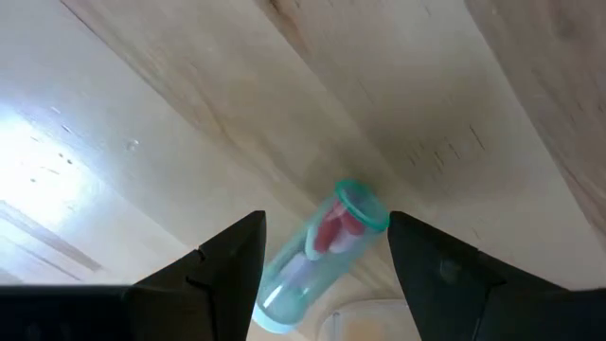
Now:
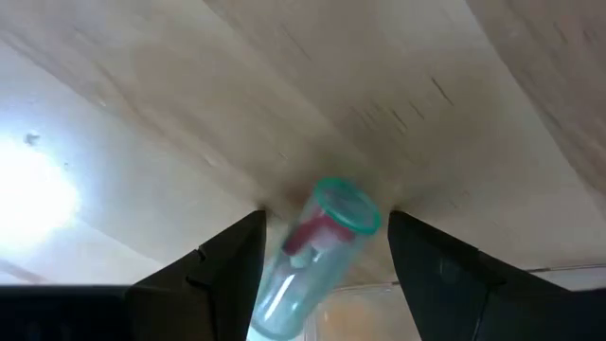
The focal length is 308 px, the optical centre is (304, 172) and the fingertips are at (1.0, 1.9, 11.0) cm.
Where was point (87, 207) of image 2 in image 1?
[151, 201]
